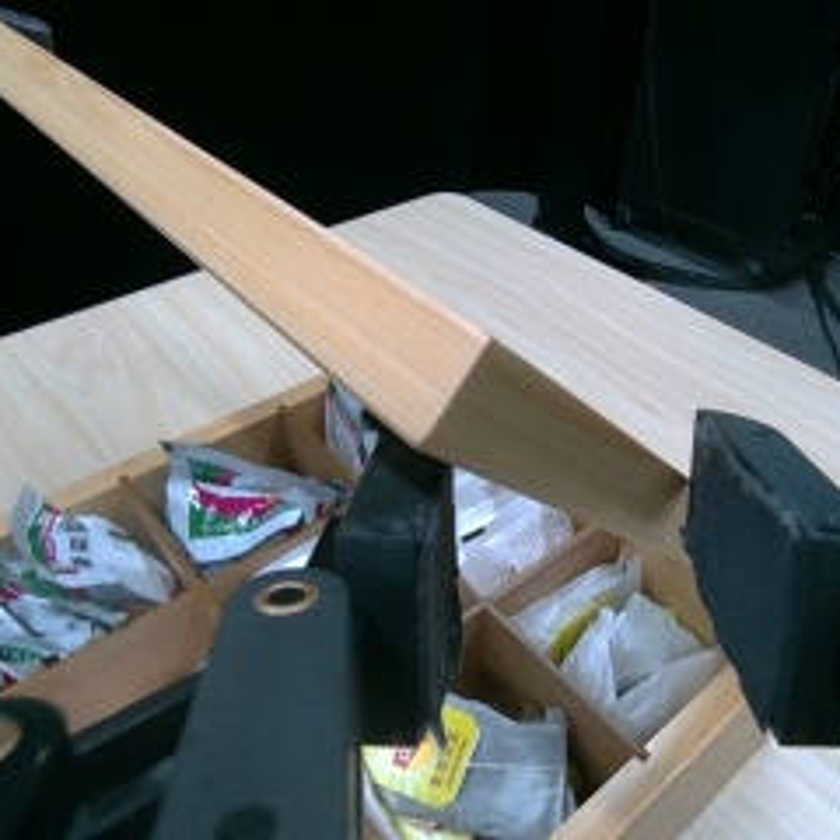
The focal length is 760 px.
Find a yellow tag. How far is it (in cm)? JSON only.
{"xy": [418, 771], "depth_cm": 22.5}
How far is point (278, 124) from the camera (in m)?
1.077
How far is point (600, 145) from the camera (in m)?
1.776
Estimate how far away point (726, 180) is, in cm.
171.8
